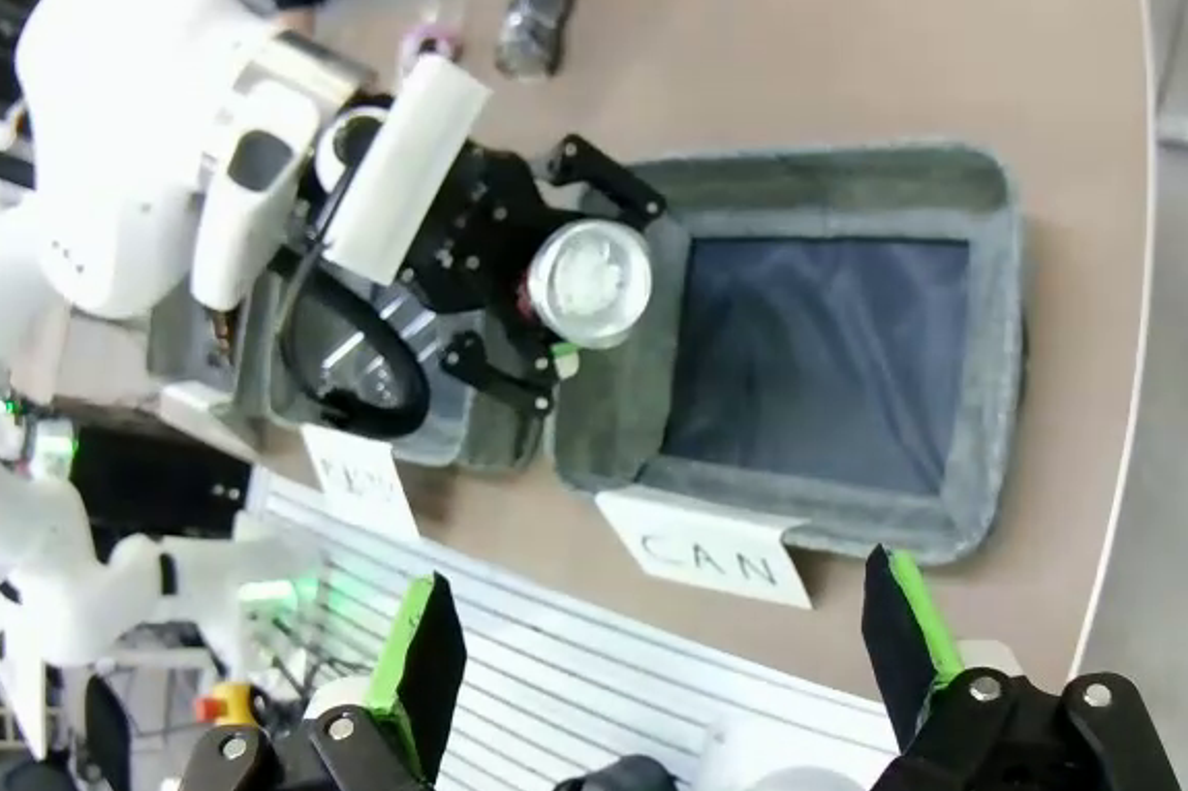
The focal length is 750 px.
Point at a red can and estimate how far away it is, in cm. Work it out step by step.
Location: (589, 279)
Edge pixels: (555, 333), (628, 225)
Span in pixels = √((628 − 555)² + (333 − 225)²) = 130 px
Actual span ≈ 5.2 cm
Distance from the camera = focal length × actual span / span in pixels = 750 × 5.2 / 130 = 30.0 cm
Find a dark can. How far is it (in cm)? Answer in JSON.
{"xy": [529, 17], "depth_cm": 64.7}
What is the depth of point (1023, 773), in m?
0.092
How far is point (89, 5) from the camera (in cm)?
23.9
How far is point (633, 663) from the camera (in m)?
0.690
